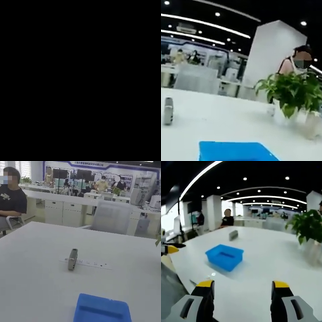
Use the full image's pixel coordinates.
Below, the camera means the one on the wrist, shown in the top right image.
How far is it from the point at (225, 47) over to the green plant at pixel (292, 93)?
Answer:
Somewhere around 498.7 centimetres.
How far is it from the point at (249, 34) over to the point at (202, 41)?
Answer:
Somewhere around 169.0 centimetres.
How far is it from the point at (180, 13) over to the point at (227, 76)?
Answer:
Somewhere around 270.2 centimetres.
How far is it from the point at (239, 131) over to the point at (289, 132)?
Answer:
Somewhere around 29.5 centimetres.
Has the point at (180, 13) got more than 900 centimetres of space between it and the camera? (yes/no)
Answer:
no
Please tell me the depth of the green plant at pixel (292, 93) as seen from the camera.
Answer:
The camera is 69.2 centimetres from the green plant at pixel (292, 93).
